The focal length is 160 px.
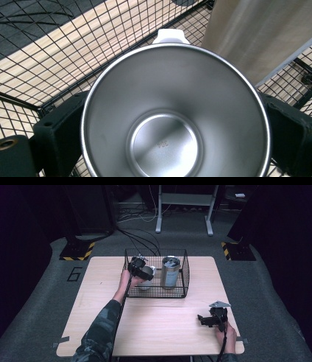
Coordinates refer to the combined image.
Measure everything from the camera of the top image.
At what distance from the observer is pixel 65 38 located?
0.25 meters

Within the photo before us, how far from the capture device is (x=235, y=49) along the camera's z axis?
133 mm

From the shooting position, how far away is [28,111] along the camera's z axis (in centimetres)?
20.9

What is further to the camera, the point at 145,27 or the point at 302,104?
the point at 145,27

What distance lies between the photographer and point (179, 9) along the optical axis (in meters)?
0.27

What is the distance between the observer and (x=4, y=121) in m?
0.21

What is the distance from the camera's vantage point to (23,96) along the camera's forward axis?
0.715 feet

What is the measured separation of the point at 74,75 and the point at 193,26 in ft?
0.64

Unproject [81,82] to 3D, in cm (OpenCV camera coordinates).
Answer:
(-10.4, -0.8, 22.2)

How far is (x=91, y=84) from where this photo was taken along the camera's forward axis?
0.22 m

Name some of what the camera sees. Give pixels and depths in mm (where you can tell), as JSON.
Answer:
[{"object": "tumbler", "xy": [257, 33], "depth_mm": 111}, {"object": "open cup", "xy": [177, 111]}]

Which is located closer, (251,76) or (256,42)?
(256,42)

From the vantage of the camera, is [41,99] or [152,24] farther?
[152,24]

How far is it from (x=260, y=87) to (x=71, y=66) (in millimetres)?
269

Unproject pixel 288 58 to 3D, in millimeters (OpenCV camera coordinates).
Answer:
(104, -24, 124)

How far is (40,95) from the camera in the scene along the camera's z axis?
218 millimetres

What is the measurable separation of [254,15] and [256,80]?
0.07m

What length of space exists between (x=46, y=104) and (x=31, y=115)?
0.02 meters
